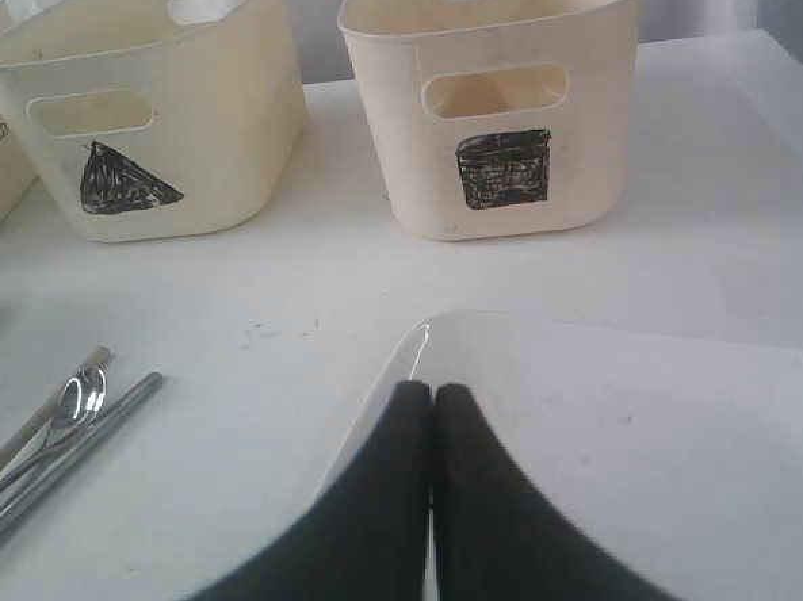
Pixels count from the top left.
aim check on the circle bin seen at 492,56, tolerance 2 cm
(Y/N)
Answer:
N.
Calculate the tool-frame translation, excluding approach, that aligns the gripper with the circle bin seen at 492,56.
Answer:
1.4 in right / 1.8 in up.
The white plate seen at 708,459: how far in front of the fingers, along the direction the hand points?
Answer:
5.8 in.
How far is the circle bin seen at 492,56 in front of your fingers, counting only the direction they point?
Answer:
10.6 in.
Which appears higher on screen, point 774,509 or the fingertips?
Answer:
The fingertips.
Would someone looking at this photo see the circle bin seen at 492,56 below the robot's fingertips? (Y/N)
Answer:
N.
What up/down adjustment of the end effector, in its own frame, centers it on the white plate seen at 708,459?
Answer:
4.8 in down.
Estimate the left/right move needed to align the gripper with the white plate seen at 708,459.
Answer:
5.0 in right.
